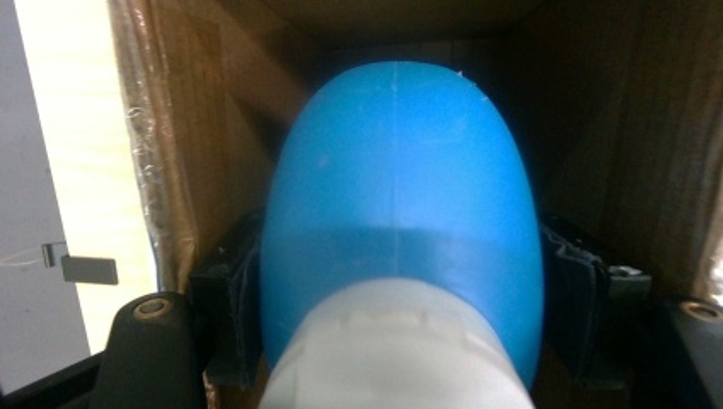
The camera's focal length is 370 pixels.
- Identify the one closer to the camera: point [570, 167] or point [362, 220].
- Point [362, 220].
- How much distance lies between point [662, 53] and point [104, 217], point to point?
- About 13 inches.
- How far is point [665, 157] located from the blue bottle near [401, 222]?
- About 2 inches.
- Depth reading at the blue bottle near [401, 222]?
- About 3 inches.
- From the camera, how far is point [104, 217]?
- About 11 inches.
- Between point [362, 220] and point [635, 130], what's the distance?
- About 3 inches.
